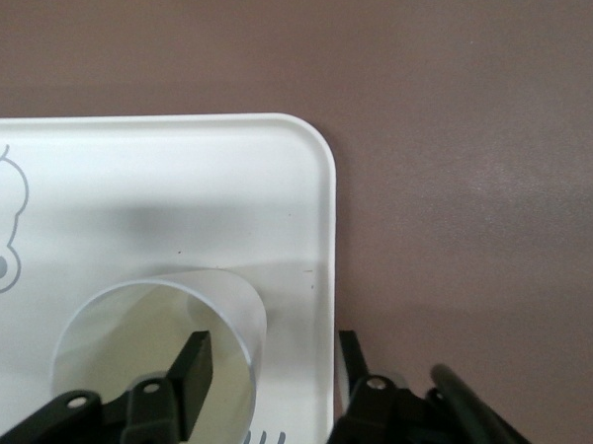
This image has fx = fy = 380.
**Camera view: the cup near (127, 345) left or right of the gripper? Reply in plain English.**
To line up with the cup near (127, 345), the gripper must shift left.

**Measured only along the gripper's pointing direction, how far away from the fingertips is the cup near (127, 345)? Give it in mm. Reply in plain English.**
Counting only the direction the gripper points, the cup near (127, 345) is ahead of the jaw tips by 15 mm.

